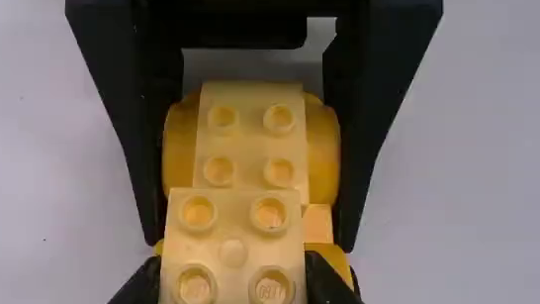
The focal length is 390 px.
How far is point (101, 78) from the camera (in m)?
0.108
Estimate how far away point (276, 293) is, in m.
0.082
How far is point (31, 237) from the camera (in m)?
0.139
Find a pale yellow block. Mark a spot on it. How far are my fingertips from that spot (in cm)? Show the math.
Where the fingertips would meet: at (233, 274), depth ≈ 9.5 cm
Pale yellow block: at (233, 293), depth ≈ 8.1 cm
Forward = object depth - fingertip depth = 8.1 - 9.5 = -1.4 cm
Right of the fingertips ≈ 0.0 cm
Down from the fingertips ≈ -0.1 cm
Distance = √(forward² + right² + down²) = √((-1.4)² + 0.0² + (-0.1)²) = 1.4 cm
